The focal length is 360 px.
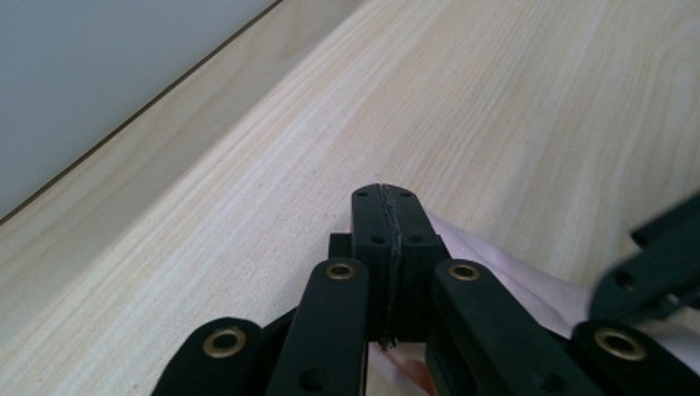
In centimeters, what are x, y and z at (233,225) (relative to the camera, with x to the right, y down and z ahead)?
(-4.5, 1.0, 13.7)

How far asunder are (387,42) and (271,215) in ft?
0.392

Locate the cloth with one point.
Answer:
(512,279)

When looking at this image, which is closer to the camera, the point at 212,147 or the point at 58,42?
the point at 58,42

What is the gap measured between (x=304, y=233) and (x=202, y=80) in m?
0.101

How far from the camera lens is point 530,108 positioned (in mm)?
172

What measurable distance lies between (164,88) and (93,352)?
11.6 centimetres

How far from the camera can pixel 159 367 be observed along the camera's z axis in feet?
0.365

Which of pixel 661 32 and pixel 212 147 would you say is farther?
pixel 661 32

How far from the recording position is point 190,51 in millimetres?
171

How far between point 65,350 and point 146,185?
63 millimetres

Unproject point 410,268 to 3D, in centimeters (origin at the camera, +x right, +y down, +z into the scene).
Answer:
(1.1, 1.3, 6.4)

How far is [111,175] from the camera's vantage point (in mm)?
148

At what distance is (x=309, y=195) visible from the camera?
0.145 m

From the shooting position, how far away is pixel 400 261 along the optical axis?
6.4 cm

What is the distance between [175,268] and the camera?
0.128 metres

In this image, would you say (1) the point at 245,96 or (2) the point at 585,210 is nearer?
(2) the point at 585,210

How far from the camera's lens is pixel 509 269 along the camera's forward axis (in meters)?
0.129
